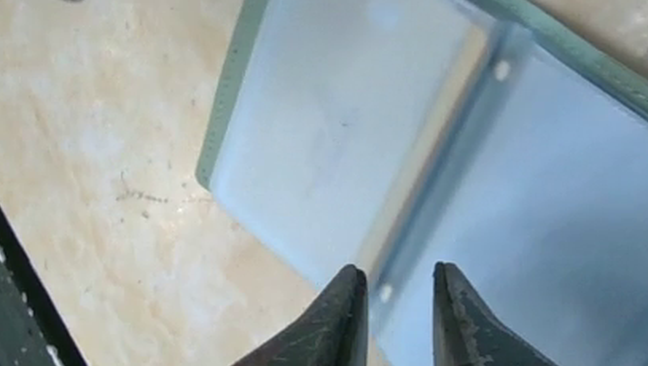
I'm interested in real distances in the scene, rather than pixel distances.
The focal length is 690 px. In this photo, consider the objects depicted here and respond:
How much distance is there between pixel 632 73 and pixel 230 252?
150mm

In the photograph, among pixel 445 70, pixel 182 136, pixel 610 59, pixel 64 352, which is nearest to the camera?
pixel 610 59

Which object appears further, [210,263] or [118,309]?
[118,309]

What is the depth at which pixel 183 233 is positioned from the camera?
10.18 inches

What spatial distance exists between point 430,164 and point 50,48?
0.612 feet

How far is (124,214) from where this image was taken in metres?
0.281

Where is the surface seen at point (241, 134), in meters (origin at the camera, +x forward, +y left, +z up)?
(0.216, 0.025, 0.015)

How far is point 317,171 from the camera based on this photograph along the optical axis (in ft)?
0.654

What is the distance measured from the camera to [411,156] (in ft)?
0.579

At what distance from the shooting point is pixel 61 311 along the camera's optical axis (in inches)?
13.01

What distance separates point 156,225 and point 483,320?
185 millimetres

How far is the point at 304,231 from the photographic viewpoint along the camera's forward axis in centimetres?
21.0

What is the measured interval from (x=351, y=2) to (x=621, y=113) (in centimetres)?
7.6

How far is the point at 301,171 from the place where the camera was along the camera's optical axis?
8.02 inches

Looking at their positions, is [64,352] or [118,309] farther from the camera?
[64,352]

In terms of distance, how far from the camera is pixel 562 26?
0.150 meters

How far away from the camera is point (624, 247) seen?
0.144 metres

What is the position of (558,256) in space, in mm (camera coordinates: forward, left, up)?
(154, -54, -17)

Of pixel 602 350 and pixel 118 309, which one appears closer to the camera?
pixel 602 350

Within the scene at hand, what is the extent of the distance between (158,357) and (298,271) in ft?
0.328

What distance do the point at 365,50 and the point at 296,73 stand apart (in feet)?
0.081

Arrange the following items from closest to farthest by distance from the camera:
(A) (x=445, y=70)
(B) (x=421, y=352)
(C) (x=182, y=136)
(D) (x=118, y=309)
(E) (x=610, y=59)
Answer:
1. (E) (x=610, y=59)
2. (A) (x=445, y=70)
3. (B) (x=421, y=352)
4. (C) (x=182, y=136)
5. (D) (x=118, y=309)

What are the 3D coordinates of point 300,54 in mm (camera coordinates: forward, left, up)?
(194, 6, 36)
